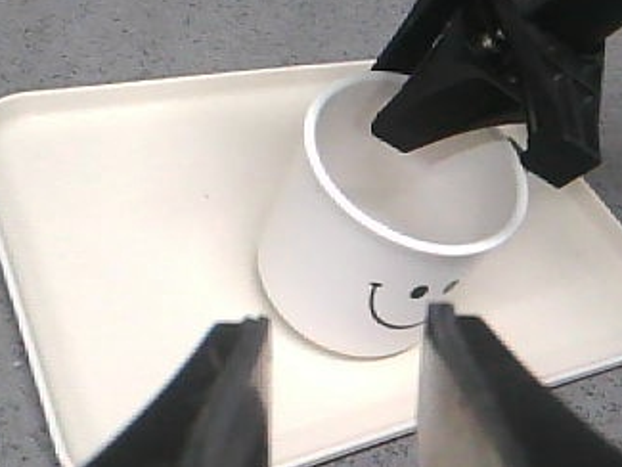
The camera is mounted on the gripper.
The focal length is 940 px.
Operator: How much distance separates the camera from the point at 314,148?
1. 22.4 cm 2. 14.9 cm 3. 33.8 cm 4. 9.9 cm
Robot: 3.
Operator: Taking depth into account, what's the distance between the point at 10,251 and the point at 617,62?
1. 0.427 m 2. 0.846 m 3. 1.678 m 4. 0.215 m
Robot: 1.
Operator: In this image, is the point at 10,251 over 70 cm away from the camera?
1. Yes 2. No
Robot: 2.
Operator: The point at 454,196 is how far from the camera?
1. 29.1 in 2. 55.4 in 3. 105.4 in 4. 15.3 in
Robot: 4.
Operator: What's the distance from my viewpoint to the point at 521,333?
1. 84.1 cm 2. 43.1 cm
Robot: 2.
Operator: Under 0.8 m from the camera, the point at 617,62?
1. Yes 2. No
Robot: 1.
